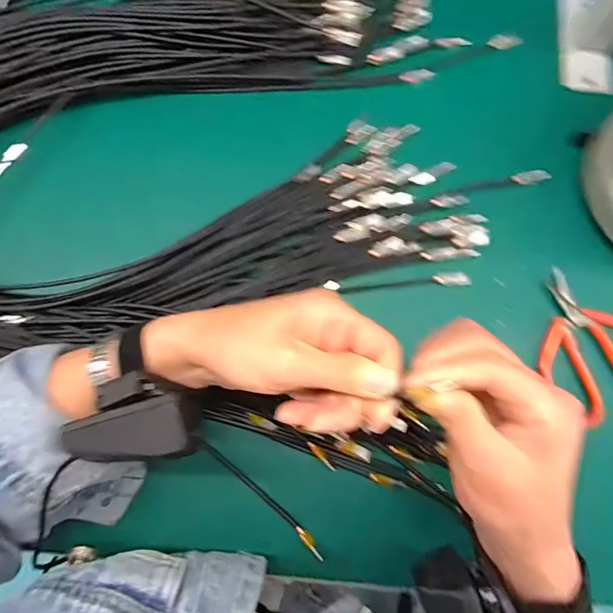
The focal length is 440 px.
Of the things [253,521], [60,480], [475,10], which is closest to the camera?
[60,480]

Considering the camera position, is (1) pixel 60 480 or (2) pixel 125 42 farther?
(2) pixel 125 42

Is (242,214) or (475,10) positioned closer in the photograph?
(242,214)

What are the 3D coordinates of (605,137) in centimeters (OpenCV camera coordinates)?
(24.2, -14.0, 37.0)

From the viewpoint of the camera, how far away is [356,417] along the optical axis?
0.22m

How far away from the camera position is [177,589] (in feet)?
0.79

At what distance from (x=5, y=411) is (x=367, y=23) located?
41.7 cm

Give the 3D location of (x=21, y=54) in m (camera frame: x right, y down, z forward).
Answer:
(-0.258, -0.228, 0.362)

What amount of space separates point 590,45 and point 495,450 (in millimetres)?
379

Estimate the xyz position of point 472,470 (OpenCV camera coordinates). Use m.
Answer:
(0.078, 0.076, 0.224)

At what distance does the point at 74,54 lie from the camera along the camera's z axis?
368 mm

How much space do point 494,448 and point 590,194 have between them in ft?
0.88

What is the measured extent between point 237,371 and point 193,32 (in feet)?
1.08

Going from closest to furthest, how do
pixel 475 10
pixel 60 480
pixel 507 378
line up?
pixel 507 378 < pixel 60 480 < pixel 475 10

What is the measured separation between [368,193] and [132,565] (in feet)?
0.97

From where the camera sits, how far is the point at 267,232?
0.36 m

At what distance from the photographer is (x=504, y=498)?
22.3 centimetres

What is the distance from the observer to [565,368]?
0.36 m

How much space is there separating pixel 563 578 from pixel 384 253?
22.2 cm

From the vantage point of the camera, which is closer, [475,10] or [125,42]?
[125,42]

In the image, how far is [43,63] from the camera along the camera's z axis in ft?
1.19

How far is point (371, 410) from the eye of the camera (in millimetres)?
221

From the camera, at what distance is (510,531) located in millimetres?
231
